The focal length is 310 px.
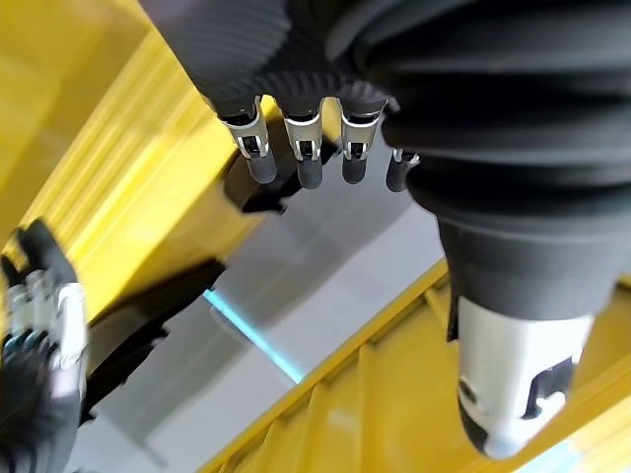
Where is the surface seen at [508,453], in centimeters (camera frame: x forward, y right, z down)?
(7.7, 4.6, 5.0)

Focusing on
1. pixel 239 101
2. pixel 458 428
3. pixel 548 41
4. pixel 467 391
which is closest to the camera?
pixel 548 41

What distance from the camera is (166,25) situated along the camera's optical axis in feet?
0.227

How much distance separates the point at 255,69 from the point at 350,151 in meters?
0.094

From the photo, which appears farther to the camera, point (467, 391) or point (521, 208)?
point (467, 391)

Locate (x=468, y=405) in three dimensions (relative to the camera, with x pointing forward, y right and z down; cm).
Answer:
(7.7, 3.7, 3.8)

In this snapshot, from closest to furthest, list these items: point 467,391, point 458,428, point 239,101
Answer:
point 467,391
point 239,101
point 458,428

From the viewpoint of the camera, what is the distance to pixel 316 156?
0.173m

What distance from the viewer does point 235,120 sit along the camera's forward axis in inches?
4.70

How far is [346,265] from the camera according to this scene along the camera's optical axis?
3.033 ft

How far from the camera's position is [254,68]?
79 millimetres

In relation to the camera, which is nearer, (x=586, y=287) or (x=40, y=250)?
(x=586, y=287)

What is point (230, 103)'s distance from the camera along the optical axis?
10.2 centimetres

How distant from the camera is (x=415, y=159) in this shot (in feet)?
0.482

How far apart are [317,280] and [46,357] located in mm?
720

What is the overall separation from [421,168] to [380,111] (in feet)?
0.276

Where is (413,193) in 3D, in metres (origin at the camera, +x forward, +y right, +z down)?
(0.066, 0.019, -0.013)

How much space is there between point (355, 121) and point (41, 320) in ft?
0.949

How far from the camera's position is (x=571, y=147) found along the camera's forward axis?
0.041 metres

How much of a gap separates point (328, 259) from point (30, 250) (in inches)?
28.45

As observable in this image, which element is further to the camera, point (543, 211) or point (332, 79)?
point (332, 79)

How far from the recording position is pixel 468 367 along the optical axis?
73 millimetres

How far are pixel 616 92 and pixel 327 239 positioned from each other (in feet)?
2.882
